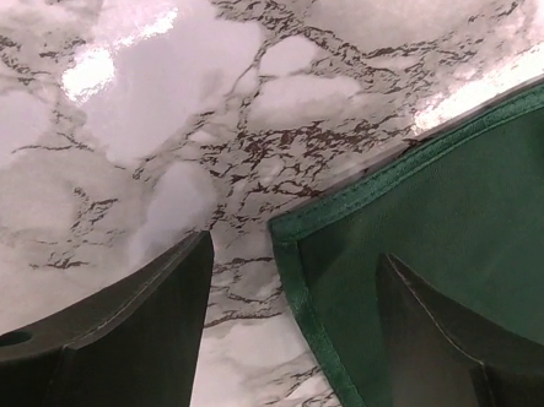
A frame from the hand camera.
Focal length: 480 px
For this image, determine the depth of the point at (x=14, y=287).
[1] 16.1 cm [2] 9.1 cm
[1] 16.1 cm

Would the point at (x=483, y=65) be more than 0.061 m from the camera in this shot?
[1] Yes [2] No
[1] Yes

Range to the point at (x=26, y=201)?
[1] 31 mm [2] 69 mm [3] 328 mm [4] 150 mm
[4] 150 mm

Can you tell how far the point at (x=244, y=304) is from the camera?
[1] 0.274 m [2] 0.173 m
[2] 0.173 m

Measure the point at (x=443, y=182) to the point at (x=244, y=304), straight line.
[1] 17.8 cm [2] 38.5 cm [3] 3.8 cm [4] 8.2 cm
[4] 8.2 cm

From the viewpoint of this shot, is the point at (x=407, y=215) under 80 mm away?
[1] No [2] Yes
[1] No

